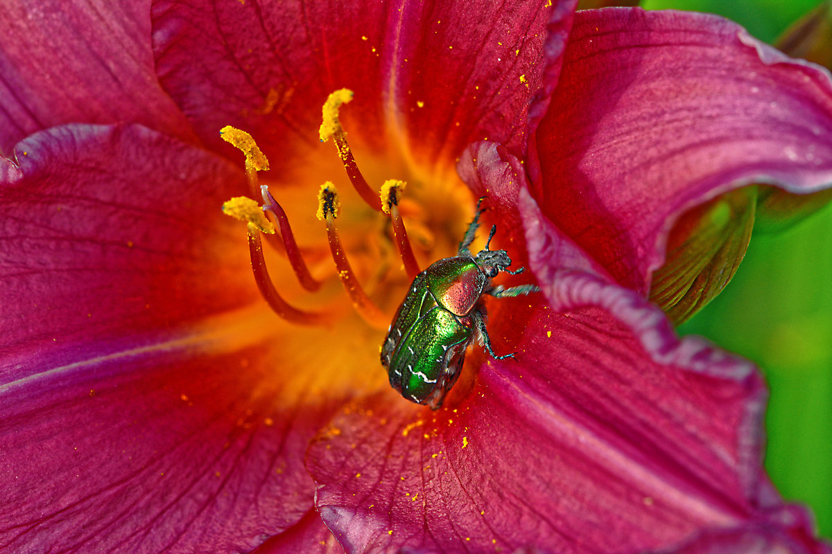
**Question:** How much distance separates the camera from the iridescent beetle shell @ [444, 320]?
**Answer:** About 11.7 cm from the camera.

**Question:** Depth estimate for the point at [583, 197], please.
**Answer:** Roughly 10.5 cm.

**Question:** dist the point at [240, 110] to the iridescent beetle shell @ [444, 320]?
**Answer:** It comes to 3.2 cm.

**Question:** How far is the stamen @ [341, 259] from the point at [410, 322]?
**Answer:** The distance is about 1.0 cm.

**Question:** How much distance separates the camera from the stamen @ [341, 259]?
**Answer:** Roughly 12.0 cm.

